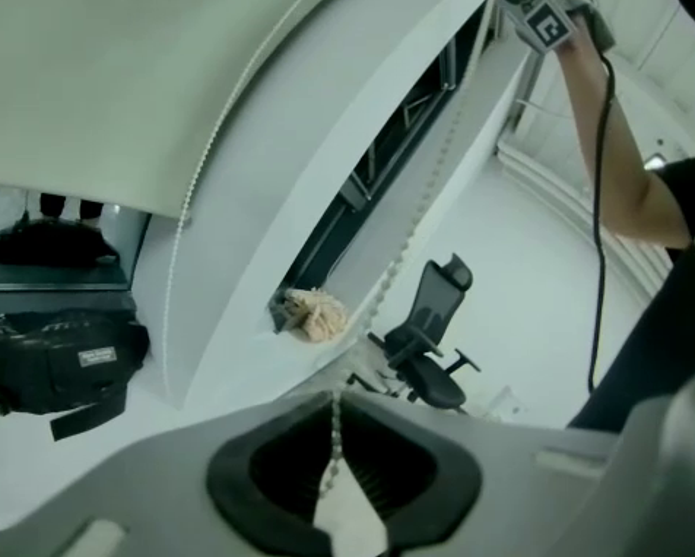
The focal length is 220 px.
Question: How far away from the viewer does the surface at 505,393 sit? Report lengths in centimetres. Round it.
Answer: Around 193 cm.

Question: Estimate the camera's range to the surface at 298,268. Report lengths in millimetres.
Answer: 1074 mm, roughly.

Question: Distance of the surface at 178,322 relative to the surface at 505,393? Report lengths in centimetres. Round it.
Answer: It's about 282 cm.

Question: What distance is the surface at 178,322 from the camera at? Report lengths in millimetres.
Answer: Its depth is about 302 mm.

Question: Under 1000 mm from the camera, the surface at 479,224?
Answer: no

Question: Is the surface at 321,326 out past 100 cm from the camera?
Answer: no

